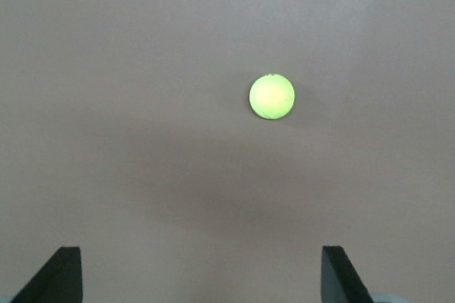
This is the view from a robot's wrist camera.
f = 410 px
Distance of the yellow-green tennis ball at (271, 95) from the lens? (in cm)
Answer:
58.2 cm.
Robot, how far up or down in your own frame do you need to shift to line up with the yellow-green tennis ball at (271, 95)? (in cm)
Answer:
Up 3.3 cm.
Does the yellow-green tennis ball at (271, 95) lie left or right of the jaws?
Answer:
Right.
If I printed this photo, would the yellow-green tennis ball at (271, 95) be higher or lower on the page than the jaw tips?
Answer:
Higher.
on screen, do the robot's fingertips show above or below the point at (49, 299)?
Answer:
Above.
